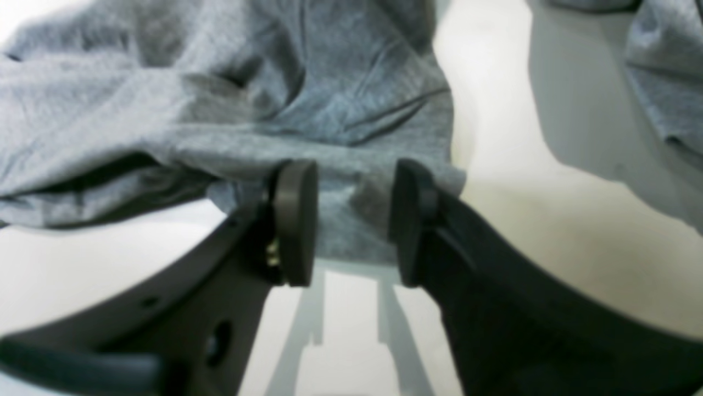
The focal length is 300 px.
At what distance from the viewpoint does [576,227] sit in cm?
15.6

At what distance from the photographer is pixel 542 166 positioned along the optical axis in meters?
0.162

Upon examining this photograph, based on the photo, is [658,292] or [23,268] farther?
[23,268]

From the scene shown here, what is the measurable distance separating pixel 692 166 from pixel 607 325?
166mm

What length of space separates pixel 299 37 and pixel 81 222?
0.208 m

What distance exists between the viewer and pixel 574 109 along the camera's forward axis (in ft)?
0.528

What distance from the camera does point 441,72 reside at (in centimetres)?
17.5

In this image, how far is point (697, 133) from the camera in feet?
0.440

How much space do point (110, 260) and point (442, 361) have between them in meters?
0.239

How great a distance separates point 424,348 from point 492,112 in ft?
0.455

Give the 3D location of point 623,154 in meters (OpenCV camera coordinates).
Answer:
(0.140, -0.023, 0.154)

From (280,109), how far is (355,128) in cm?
4.9

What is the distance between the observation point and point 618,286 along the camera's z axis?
0.494 feet

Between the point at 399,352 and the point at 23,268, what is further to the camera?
the point at 23,268

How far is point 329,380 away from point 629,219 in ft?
0.608

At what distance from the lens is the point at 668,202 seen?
5.83 inches

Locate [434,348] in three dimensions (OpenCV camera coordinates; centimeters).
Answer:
(4.6, 8.4, 16.8)

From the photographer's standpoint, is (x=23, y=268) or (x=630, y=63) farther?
(x=23, y=268)

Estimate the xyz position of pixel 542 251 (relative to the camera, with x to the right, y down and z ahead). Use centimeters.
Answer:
(10.1, 2.8, 15.9)

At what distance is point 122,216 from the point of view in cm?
21.8

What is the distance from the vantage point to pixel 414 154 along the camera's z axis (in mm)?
162
